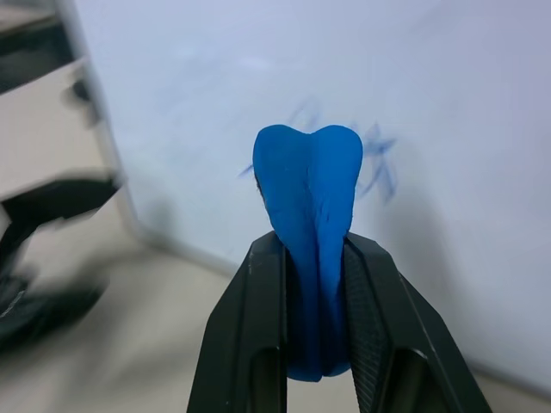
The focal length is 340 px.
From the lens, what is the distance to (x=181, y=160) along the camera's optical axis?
0.20m

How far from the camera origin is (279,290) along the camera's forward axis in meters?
0.07

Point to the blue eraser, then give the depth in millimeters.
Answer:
(308, 214), 85 millimeters

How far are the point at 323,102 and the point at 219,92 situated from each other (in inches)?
2.09

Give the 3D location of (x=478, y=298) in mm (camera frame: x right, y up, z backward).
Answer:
(96, -43, -156)

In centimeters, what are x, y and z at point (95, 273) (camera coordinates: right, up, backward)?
(-12.4, -4.8, -24.0)

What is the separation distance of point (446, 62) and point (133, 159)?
0.19 m

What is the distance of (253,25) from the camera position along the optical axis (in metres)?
0.14

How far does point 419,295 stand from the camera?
68mm

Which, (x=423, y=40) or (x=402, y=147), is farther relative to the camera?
(x=402, y=147)

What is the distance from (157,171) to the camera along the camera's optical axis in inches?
8.58

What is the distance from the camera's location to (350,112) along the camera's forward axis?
0.14 meters

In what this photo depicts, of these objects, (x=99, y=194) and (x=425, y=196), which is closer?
(x=425, y=196)

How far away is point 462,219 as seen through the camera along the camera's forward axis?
5.53 inches

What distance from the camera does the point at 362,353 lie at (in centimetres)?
6.9

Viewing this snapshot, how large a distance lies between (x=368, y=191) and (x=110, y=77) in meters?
0.16

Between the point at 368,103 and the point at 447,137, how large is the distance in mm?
32

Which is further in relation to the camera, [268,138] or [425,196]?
[425,196]
